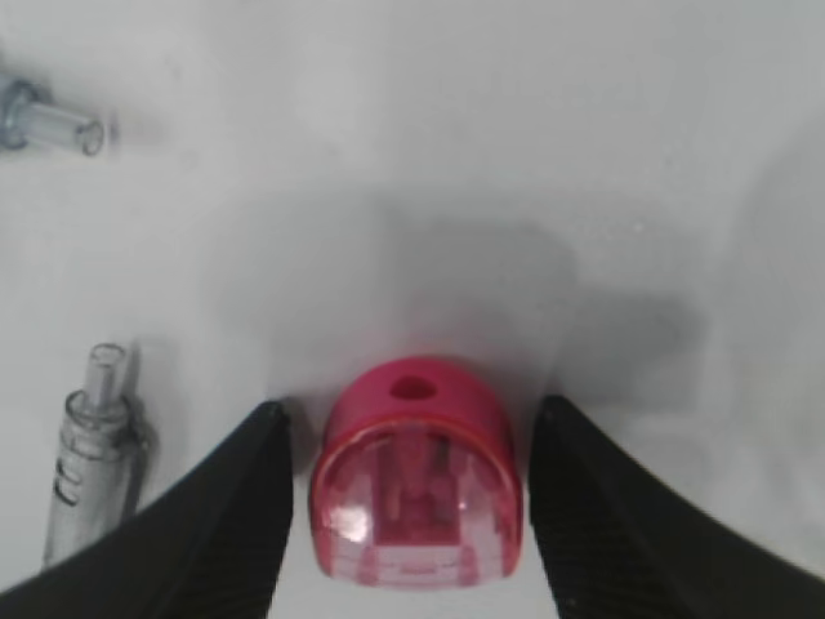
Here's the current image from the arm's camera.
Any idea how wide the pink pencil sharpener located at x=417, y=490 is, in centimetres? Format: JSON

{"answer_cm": 3.4}

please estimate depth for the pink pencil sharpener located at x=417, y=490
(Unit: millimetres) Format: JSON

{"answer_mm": 107}

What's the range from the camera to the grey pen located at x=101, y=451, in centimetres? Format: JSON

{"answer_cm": 11.7}

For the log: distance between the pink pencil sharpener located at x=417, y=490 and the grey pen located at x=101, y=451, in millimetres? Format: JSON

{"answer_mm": 59}

